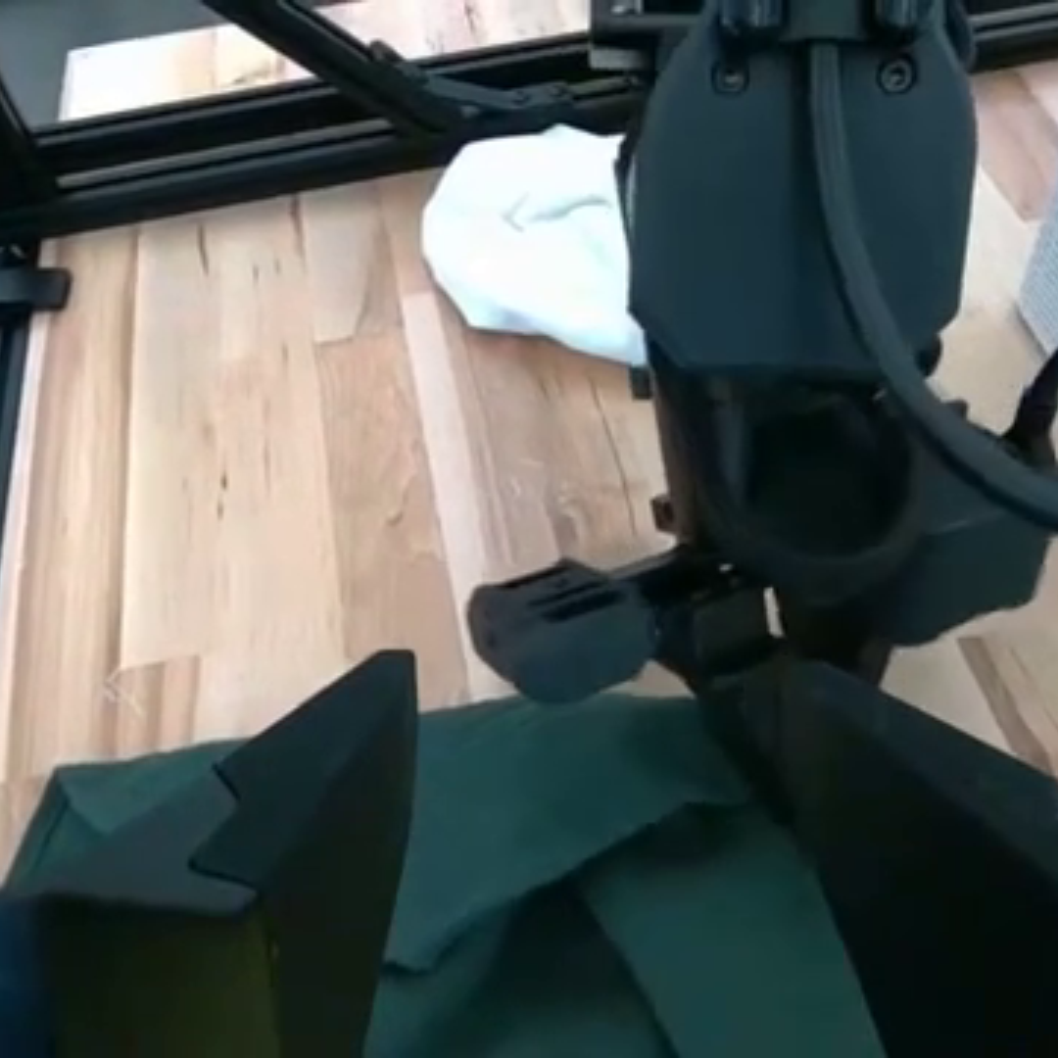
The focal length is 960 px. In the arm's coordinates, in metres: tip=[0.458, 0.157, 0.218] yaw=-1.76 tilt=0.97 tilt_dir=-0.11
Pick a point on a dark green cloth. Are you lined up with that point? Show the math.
Dark green cloth: at (615, 924)
Going straight down, the gripper lands at: (635, 996)
Error right in the picture ≈ -0.005 m
Error up in the picture ≈ 0.020 m
Picture right, in the arm's axes = (cos(yaw), sin(yaw)) = (cos(-1.76), sin(-1.76)) = (-0.188, -0.982)
Picture up, in the arm's axes = (-sin(yaw), cos(yaw)) = (0.982, -0.188)
Move = error right · picture right + error up · picture up = -0.005 · (-0.188, -0.982) + 0.020 · (0.982, -0.188) = (0.021, 0.001) m
Target = tip + move = (0.458, 0.157) + (0.021, 0.001) = (0.479, 0.158) m
Length of the move = √(0.021² + 0.001²) = 0.021 m
Lined up (within 0.02 m)? 0.021 ≥ 0.02, so no
